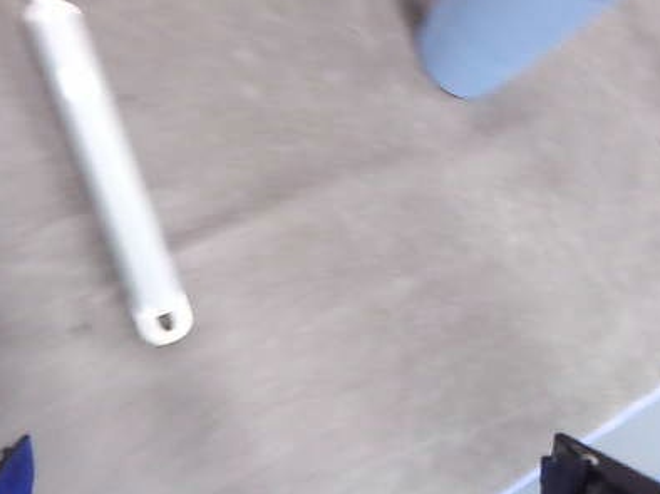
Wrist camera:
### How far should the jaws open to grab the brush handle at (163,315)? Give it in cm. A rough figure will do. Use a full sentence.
Edge to edge, the brush handle at (163,315) spans 2 cm.

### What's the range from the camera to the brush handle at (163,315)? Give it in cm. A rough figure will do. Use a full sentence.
The range from the camera to the brush handle at (163,315) is 33 cm.

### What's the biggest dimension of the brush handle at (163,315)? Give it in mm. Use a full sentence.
Physically, the brush handle at (163,315) is about 162 mm in length.

